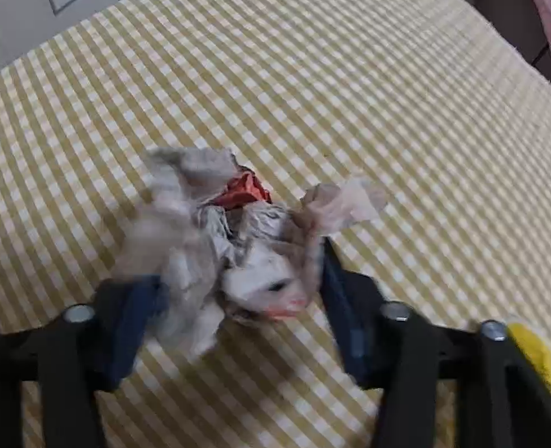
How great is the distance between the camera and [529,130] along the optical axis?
209 millimetres

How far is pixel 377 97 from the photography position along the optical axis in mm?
189

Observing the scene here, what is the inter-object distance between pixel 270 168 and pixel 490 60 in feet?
0.718

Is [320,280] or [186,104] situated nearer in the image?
[320,280]

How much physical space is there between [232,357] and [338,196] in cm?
7.7

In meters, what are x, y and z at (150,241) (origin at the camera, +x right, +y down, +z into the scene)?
(-0.036, 0.006, 0.097)

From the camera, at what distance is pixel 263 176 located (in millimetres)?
162

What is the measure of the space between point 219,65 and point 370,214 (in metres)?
0.118

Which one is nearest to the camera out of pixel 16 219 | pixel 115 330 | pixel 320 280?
pixel 115 330

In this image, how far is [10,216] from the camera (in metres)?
0.132

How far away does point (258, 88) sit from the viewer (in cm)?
17.6

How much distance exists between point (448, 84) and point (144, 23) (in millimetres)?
207

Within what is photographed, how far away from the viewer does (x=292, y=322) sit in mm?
145

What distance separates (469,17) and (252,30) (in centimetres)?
21.1

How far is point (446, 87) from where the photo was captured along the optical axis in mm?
204

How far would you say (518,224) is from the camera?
18.1 centimetres

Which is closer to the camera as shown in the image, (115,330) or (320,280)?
(115,330)

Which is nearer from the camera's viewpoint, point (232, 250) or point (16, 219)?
point (232, 250)

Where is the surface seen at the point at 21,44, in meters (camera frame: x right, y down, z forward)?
(-0.341, -0.227, 0.326)

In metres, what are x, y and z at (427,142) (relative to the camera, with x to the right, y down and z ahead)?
(0.089, -0.044, 0.185)

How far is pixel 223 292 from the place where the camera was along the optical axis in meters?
0.103

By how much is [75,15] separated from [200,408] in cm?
53.4

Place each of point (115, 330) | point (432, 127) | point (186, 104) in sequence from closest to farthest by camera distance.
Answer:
1. point (115, 330)
2. point (186, 104)
3. point (432, 127)
